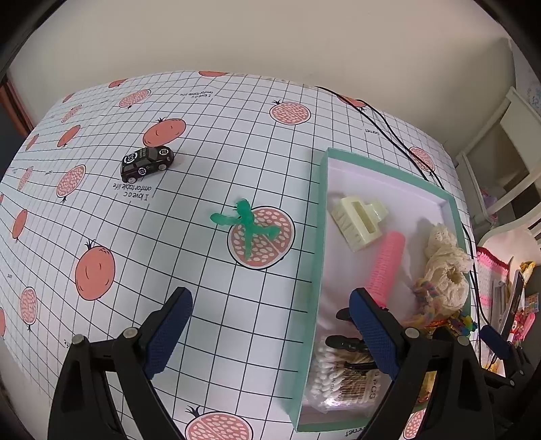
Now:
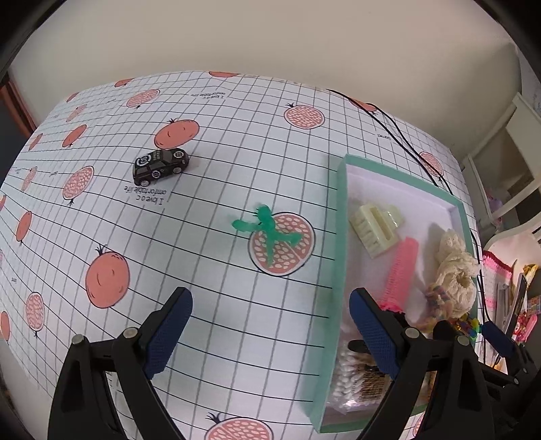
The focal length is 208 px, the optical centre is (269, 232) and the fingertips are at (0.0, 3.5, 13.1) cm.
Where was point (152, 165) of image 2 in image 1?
[138, 162]
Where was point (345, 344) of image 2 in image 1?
[323, 339]
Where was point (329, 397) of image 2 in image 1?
[306, 394]
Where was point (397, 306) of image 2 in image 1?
[380, 302]
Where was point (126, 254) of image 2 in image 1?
[113, 248]
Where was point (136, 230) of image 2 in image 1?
[123, 225]
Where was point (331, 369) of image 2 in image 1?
[308, 366]
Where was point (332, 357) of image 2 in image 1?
[309, 353]
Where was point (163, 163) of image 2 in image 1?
[149, 161]
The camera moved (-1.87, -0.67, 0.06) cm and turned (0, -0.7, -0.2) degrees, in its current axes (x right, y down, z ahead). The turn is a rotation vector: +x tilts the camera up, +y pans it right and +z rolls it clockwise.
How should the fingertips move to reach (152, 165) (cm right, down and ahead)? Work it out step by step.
In image 1: (138, 162)
Lens distortion: too large to triangulate
Depth: about 20.3 cm
Right of the camera: about -13.5 cm
Down from the camera: about -7.7 cm
Offset = (right, down, depth) - fingertips = (-13.5, -7.7, 20.3) - (0.0, 3.5, 13.1) = (-13.5, -11.2, 7.2) cm
Is that point where the fingertips would close? no
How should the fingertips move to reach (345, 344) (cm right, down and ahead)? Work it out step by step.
In image 1: (323, 339)
Lens distortion: too large to triangulate
Depth: about 15.3 cm
Right of the camera: about 6.6 cm
Down from the camera: about 9.7 cm
Offset = (right, down, depth) - fingertips = (6.6, 9.7, 15.3) - (0.0, 3.5, 13.1) = (6.6, 6.2, 2.2) cm
Is that point where the fingertips would close? no
